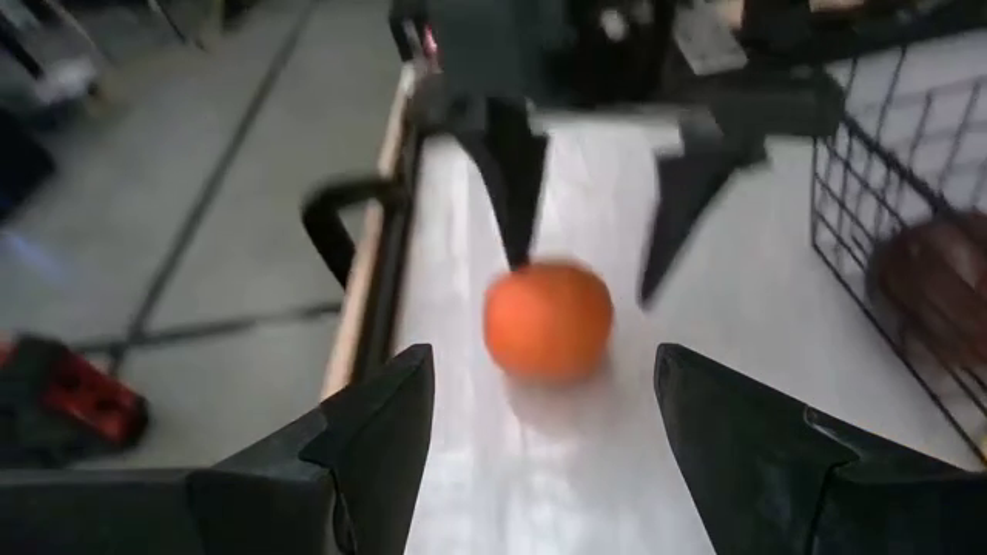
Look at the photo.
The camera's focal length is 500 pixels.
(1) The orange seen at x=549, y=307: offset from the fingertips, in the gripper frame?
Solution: Right 1.5 centimeters, down 4.4 centimeters, forward 13.9 centimeters.
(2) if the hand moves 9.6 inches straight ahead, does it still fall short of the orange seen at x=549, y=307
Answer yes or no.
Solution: No.
